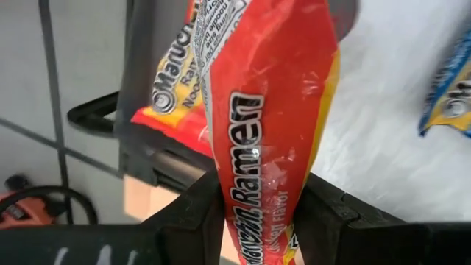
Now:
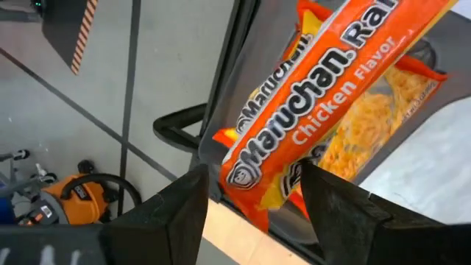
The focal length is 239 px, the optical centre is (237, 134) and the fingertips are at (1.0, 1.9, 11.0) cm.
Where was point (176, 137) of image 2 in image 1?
[99, 126]
